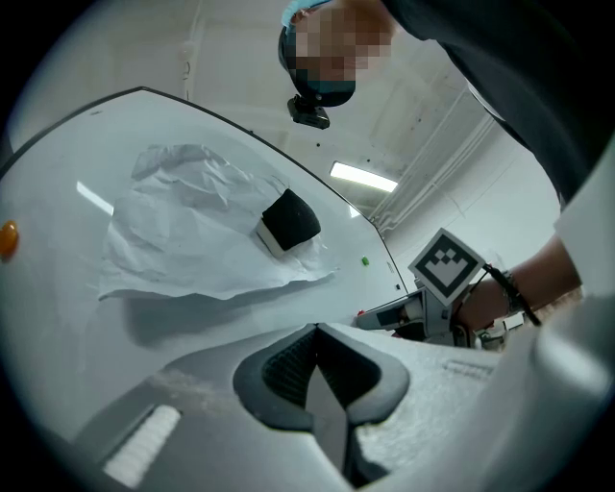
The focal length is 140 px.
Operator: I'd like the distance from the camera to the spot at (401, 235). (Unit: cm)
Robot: 321 centimeters
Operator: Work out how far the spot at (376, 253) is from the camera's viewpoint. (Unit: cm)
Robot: 57 centimeters
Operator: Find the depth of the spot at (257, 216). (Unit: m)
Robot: 0.20 meters
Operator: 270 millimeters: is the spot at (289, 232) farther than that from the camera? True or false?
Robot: False
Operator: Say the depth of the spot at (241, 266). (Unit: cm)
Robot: 14 centimeters
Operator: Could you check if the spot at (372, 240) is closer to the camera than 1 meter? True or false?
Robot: True
